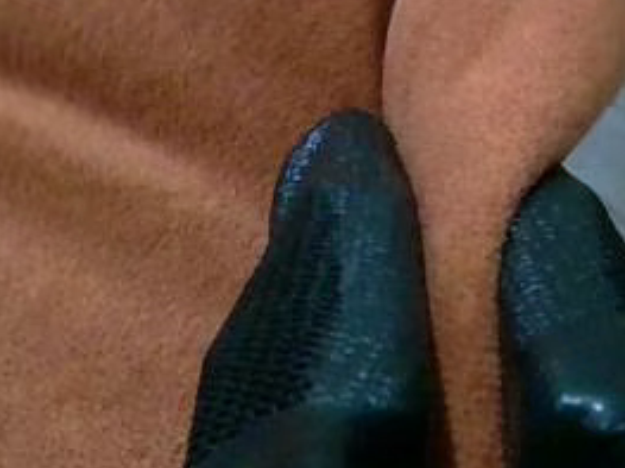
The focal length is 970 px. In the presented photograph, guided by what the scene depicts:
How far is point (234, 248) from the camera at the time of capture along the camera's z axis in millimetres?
102

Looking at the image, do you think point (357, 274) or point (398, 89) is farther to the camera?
point (398, 89)

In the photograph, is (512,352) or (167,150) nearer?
(512,352)

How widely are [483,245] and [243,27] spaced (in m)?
0.042

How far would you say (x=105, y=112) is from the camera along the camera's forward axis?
0.106m

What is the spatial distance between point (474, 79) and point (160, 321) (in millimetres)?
40

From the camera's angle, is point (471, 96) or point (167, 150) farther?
point (167, 150)

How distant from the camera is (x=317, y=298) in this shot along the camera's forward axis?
0.222 feet

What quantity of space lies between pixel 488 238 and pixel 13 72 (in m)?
0.060

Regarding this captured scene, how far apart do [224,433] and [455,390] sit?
0.019 m

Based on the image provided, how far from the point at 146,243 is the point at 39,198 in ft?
0.042

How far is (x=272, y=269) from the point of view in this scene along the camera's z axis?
2.83 inches

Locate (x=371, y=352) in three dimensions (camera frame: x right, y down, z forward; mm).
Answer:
(4, 8, 64)

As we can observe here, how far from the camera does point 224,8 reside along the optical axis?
0.339 feet

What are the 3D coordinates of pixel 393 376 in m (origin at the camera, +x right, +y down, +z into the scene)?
(0.005, 0.009, 0.063)

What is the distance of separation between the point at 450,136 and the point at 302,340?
0.97 inches

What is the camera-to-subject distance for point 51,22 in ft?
0.348

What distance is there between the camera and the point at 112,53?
0.345 ft

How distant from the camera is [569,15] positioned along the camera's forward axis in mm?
86

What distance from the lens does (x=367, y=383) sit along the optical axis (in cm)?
6.3

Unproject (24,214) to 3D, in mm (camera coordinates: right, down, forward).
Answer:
(-30, -2, 104)
